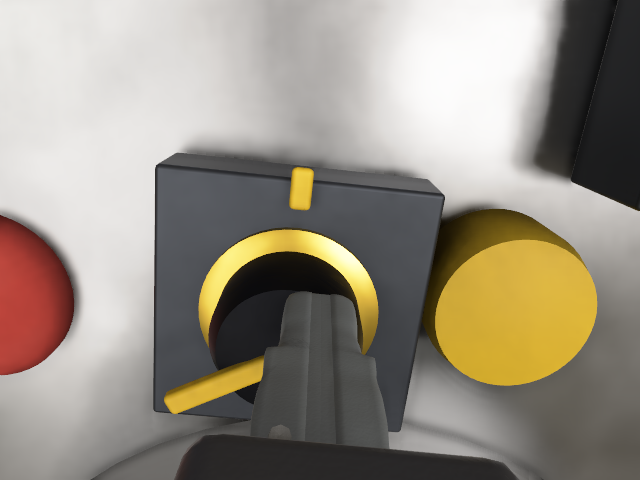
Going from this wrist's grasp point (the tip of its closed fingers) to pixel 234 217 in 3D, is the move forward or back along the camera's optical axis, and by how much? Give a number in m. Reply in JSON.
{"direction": "forward", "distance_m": 0.029}

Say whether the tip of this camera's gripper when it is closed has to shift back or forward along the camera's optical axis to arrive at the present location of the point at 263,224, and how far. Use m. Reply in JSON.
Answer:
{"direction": "forward", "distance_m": 0.030}

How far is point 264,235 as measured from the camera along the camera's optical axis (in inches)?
7.66

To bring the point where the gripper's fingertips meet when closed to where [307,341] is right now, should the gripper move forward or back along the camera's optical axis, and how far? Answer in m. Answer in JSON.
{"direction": "back", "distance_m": 0.035}

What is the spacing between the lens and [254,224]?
0.197m

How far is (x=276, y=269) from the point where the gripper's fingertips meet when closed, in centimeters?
2.3

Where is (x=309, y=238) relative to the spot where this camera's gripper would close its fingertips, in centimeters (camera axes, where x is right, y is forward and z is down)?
(-0.3, 2.8, -2.6)

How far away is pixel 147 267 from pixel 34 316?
0.170 feet

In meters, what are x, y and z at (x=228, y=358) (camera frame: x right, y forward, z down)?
(-0.032, 0.177, 0.041)

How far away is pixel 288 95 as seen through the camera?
21.1 cm

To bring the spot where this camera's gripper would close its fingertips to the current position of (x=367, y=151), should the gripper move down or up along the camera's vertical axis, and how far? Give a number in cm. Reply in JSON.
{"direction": "up", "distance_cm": 6.3}

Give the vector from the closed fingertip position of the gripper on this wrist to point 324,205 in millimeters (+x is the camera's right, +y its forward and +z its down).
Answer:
(2, 28, -38)

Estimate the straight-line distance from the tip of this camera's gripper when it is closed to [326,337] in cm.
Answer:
3.1

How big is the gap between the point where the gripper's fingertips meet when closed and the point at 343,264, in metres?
0.036

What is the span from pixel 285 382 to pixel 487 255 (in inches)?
4.44

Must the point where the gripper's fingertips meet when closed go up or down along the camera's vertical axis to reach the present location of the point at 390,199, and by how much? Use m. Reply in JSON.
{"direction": "up", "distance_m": 0.040}

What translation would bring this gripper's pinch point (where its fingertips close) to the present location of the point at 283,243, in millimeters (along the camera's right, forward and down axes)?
(-13, 27, -24)

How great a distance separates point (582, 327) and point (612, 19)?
0.403ft

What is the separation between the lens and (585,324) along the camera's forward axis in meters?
0.205

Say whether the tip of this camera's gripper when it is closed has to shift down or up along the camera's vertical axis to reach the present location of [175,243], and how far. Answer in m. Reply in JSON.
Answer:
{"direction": "up", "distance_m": 0.024}
